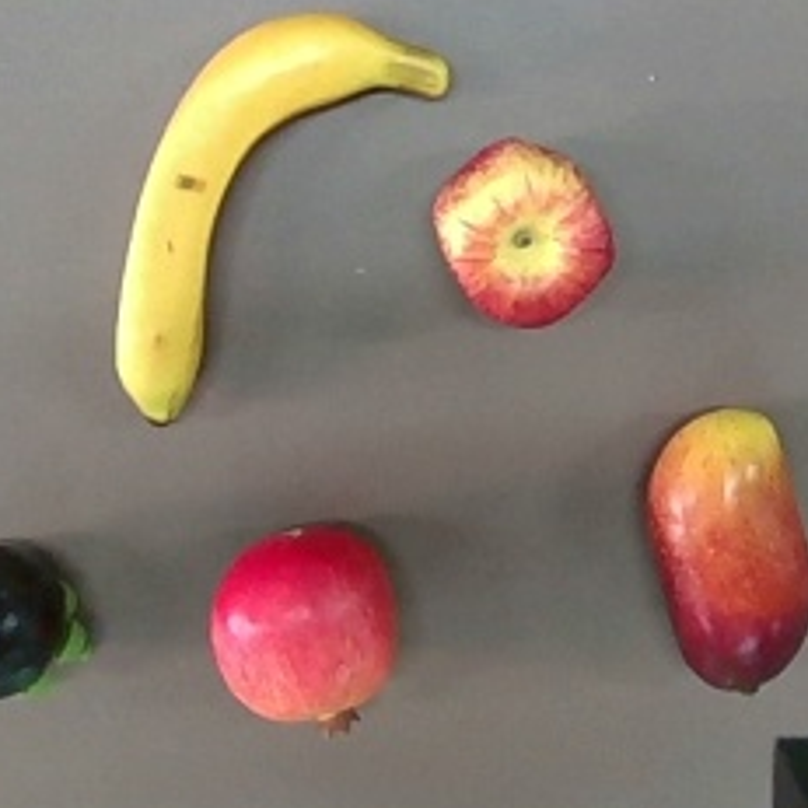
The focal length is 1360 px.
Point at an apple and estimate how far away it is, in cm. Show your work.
Pixel: (522, 236)
Edge pixels: (480, 154), (566, 314)
Size in the image = sqrt((566 - 480)**2 + (314 - 154)**2) = 182 px
Actual size ~ 7.0 cm
Depth = focal length * actual size / size in the image = 1360 * 7.0 / 182 = 52.3 cm
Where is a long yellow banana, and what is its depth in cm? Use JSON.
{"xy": [306, 61], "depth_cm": 52.7}
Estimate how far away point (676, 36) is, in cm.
55.9
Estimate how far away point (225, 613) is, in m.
0.545
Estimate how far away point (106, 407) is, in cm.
58.3
